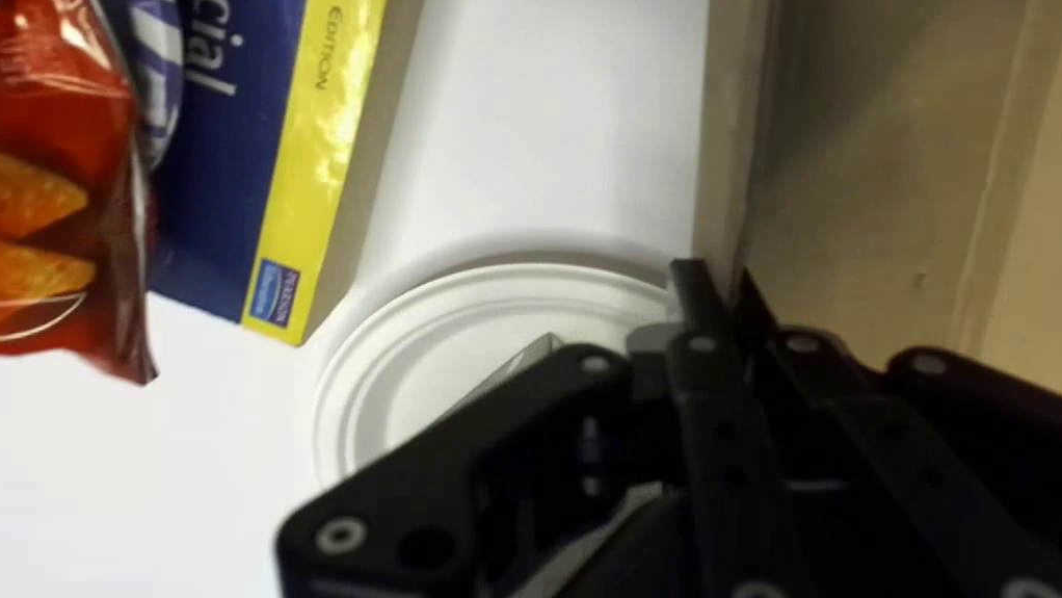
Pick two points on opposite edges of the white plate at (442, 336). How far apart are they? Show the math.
Real size ≈ 14.7 cm
Edge pixels: (315, 413), (617, 273)
Size in pixels = √((617 − 315)² + (413 − 273)²) = 333 px
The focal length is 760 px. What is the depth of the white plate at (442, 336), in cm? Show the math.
Depth = focal length × real size ÷ size in pixels = 760 × 14.7 ÷ 333 = 33.5 cm
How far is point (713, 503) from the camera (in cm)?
8.3
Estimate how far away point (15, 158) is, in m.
0.192
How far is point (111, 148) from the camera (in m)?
0.202
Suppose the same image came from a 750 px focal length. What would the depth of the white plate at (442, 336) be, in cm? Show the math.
Depth = focal length × real size ÷ size in pixels = 750 × 14.7 ÷ 333 = 33.1 cm
